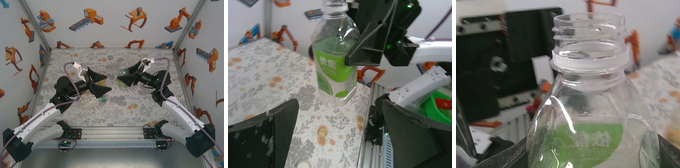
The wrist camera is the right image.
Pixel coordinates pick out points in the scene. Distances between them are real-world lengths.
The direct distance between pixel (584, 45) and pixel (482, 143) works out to 482 millimetres.
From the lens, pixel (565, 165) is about 91 millimetres away.
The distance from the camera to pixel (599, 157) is 90 millimetres.
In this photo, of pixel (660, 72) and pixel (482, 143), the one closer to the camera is pixel (482, 143).
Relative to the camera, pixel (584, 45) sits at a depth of 97 millimetres.
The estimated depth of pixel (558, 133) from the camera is 95 millimetres.
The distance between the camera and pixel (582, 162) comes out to 90 millimetres.
